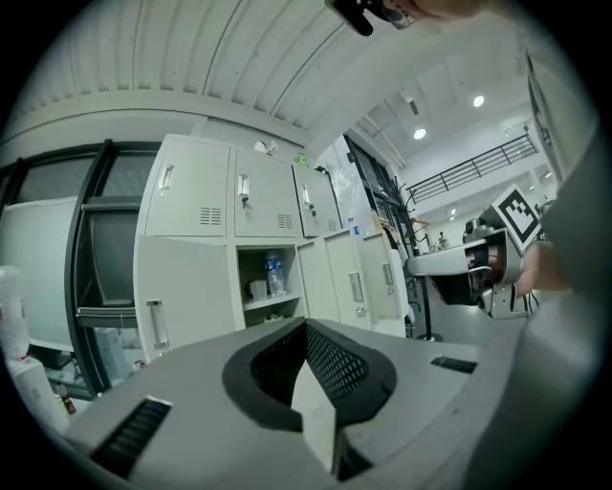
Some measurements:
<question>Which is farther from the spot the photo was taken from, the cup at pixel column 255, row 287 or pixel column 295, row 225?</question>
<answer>Ranking the cup at pixel column 255, row 287 and pixel column 295, row 225 by depth, the farther comes out as pixel column 295, row 225.</answer>
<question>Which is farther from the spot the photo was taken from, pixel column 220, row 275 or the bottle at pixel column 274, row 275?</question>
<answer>Ranking pixel column 220, row 275 and the bottle at pixel column 274, row 275 by depth, the farther comes out as the bottle at pixel column 274, row 275.</answer>
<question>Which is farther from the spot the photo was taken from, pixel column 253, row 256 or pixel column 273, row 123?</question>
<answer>Ranking pixel column 253, row 256 and pixel column 273, row 123 by depth, the farther comes out as pixel column 273, row 123.</answer>
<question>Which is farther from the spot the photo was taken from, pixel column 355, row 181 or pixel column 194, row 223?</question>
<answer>Ranking pixel column 355, row 181 and pixel column 194, row 223 by depth, the farther comes out as pixel column 355, row 181.</answer>
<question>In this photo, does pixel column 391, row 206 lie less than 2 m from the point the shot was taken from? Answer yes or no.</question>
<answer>no</answer>
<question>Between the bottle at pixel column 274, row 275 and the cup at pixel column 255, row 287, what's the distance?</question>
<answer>A straight line from the bottle at pixel column 274, row 275 to the cup at pixel column 255, row 287 would be 0.098 m long.</answer>
